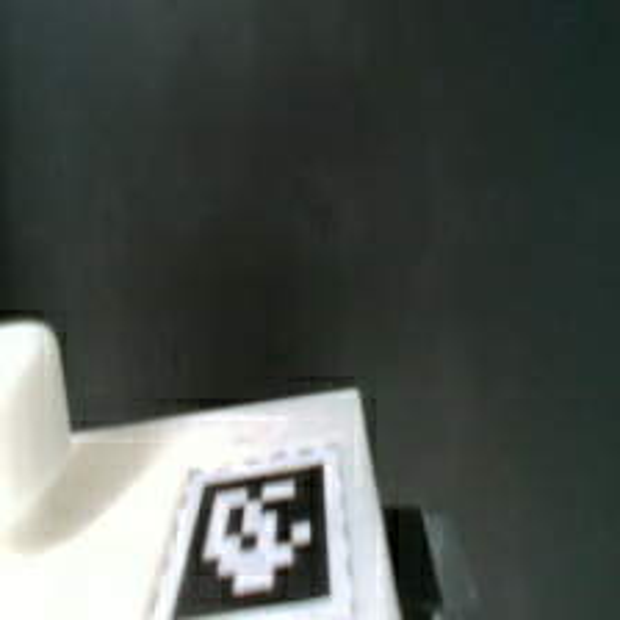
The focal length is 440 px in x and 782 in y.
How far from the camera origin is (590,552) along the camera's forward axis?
0.153m

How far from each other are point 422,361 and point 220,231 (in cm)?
7.0

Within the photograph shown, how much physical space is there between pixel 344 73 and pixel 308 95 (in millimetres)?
11

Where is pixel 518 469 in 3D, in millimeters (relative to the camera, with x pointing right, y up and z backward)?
(69, -31, -149)

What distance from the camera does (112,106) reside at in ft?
0.437

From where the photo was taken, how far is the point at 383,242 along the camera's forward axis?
138mm

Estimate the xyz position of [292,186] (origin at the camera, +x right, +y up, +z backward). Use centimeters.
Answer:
(-0.7, 2.1, -13.6)

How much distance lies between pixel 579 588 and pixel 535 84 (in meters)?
0.100

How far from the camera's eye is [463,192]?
0.136 meters

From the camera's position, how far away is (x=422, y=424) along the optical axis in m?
0.147

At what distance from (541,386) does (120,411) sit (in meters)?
0.140

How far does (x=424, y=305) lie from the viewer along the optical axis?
0.463 ft

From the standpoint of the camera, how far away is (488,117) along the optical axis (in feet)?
0.434

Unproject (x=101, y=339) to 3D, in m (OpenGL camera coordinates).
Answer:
(-0.070, -0.006, -0.144)

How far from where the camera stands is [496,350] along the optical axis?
143 millimetres

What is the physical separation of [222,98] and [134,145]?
0.029 m

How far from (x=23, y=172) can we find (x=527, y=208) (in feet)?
0.514

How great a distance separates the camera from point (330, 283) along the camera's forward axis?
5.53 inches
